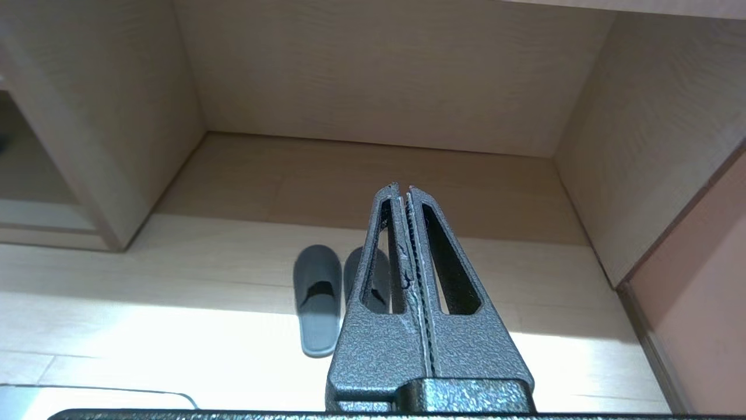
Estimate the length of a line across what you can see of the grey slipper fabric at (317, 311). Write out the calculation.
Actual span ≈ 25.3 cm
Edges: (317, 245), (317, 357)
Span in pixels = 357 − 245 = 112 px
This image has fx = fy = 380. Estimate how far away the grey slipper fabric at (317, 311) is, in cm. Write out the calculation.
Depth = focal length × actual span / span in pixels = 380 × 25.3 / 112 = 85.8 cm
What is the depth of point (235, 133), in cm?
125.2
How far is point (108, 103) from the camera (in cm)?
78.7
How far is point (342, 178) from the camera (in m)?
1.121
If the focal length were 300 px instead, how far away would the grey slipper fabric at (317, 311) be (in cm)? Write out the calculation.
Depth = focal length × actual span / span in pixels = 300 × 25.3 / 112 = 67.8 cm
